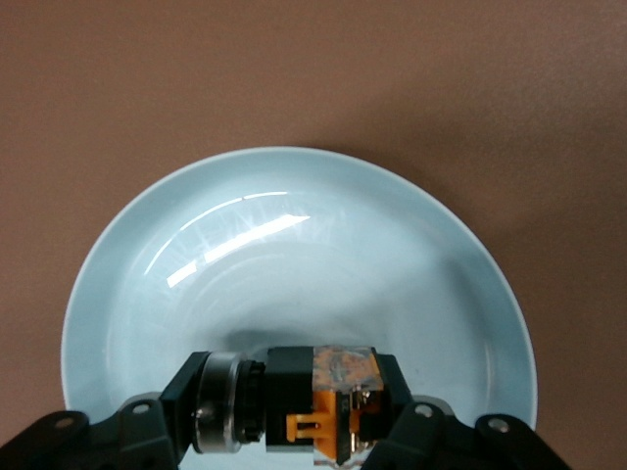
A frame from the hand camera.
> Am I right that point (234, 347) is closer to the camera than the orange switch at (329, 401), or not? Reply YES or NO.
NO
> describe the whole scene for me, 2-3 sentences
A pale blue, glossy round plate sits on a plain brown surface, with bright light reflections on its upper left. At the bottom edge, black gripper fingers with visible screws reach in from both sides. Between them is a small part with an orange piece, a clear cover and black sections, next to a dark cylindrical piece with a metallic ring.
> What depth does the camera see point (341, 93) at? Round it.
around 15 centimetres
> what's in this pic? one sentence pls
A black gripper with a small orange, clear and black part between its fingers, above a light blue plate on a brown surface.
> Which has the larger distance to the camera, point (378, 417) or the pale blue plate at (293, 246)?
the pale blue plate at (293, 246)
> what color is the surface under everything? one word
Brown
> Compute the depth of point (478, 402) in camera coordinates. Round it.
around 15 centimetres
